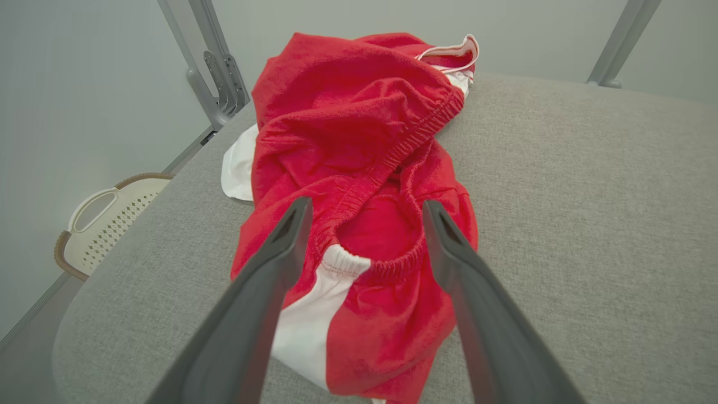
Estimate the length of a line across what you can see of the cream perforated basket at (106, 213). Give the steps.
True size ≈ 21.7 cm
Edges: (61, 267), (139, 175)
Apparent size = √((139 − 61)² + (267 − 175)²) = 121 px
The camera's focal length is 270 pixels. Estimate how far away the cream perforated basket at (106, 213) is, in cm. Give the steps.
Distance = focal length × true size / apparent size = 270 × 21.7 / 121 = 48.4 cm
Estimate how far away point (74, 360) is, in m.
0.177
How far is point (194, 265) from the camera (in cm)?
20.4
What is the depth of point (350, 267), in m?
0.140
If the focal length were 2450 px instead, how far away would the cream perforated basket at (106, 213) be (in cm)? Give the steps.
Distance = focal length × true size / apparent size = 2450 × 21.7 / 121 = 439.4 cm
